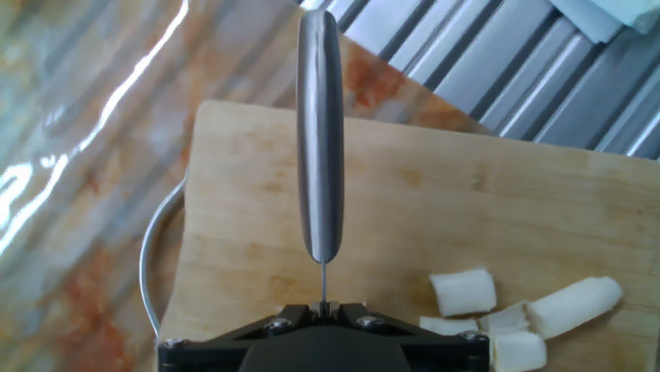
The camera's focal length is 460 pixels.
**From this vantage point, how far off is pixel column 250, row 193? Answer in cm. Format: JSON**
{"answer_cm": 32.9}

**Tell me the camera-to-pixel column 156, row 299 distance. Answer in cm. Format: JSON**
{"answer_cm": 34.4}

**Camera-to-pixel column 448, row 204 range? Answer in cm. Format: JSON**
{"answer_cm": 32.2}

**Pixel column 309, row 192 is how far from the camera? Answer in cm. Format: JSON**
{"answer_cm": 16.1}

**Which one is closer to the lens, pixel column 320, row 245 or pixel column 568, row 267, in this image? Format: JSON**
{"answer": "pixel column 320, row 245"}

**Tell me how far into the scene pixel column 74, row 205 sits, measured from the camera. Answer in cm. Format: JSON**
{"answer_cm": 35.3}

